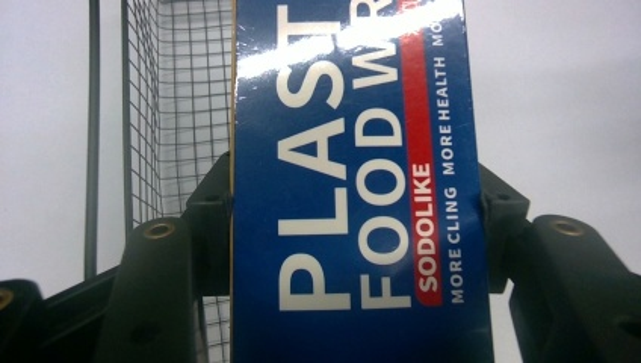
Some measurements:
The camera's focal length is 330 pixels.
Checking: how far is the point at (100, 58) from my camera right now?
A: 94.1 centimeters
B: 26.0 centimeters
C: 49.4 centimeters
B
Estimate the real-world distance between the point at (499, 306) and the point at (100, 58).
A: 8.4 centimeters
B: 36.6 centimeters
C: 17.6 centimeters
B
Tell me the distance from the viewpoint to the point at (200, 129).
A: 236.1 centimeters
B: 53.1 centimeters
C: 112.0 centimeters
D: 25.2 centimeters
D
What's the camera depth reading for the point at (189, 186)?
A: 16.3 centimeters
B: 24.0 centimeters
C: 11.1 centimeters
B
